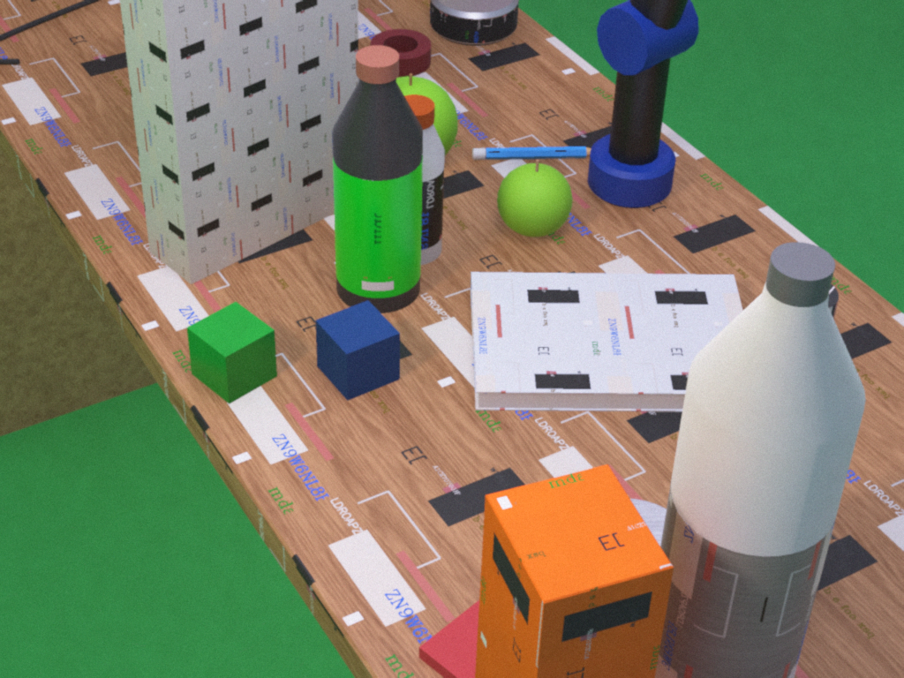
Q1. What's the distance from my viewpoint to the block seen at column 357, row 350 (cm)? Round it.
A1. roughly 110cm

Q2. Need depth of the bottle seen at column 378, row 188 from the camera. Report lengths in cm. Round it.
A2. roughly 113cm

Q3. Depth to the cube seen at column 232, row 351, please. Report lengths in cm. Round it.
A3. roughly 110cm

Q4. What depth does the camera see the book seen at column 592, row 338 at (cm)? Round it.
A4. roughly 116cm

